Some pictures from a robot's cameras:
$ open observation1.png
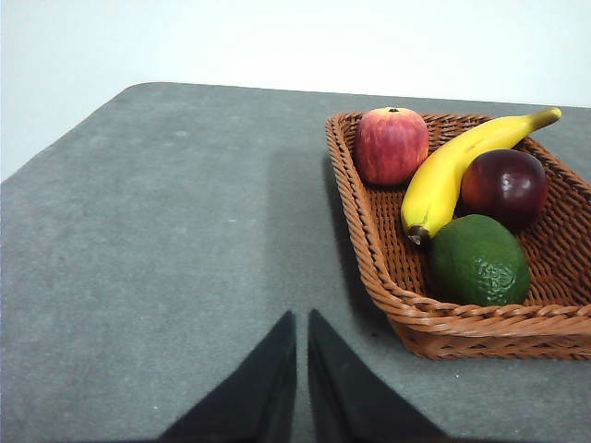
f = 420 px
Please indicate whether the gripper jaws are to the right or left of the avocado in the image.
left
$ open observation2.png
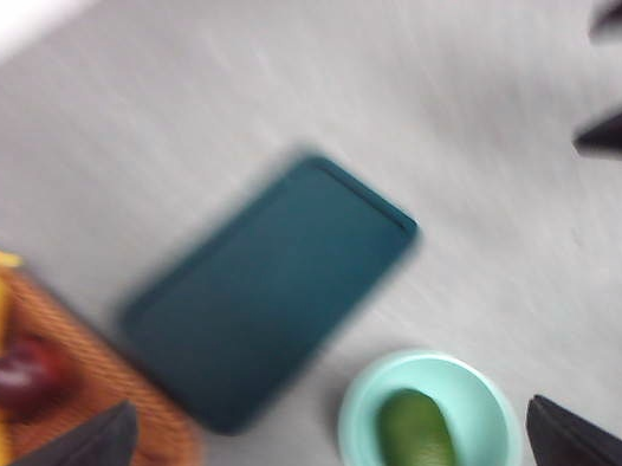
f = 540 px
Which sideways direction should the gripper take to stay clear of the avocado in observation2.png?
left
